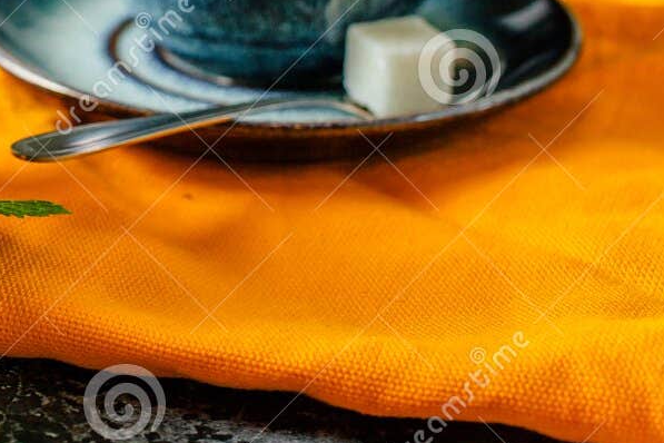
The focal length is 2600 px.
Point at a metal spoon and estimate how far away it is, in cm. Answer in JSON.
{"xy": [168, 125], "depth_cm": 64.0}
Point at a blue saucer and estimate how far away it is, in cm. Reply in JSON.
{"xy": [142, 75], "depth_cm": 68.9}
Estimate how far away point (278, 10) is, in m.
0.670
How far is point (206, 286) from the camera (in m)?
0.594
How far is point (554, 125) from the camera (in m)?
0.679
